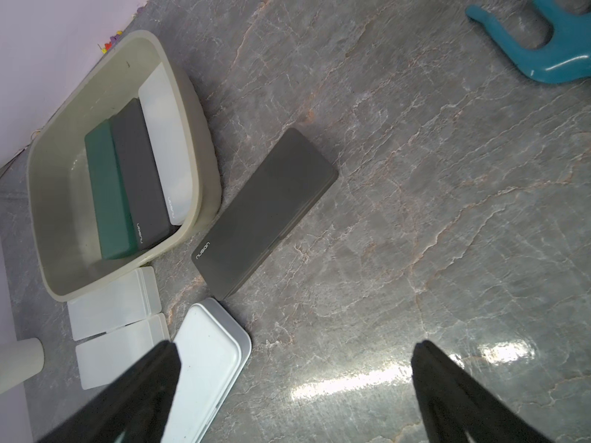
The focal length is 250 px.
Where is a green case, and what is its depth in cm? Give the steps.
Position in the image: (114, 223)
Edge pixels: (99, 124), (120, 257)
Apparent span = sqrt((120 - 99)^2 + (257 - 124)^2) = 135 px
True span: about 19.2 cm
Distance = focal length * true span / apparent span = 250 * 19.2 / 135 = 35.6 cm
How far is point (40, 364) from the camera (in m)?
0.492
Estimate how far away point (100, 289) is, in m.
0.380
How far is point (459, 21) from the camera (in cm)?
22.0
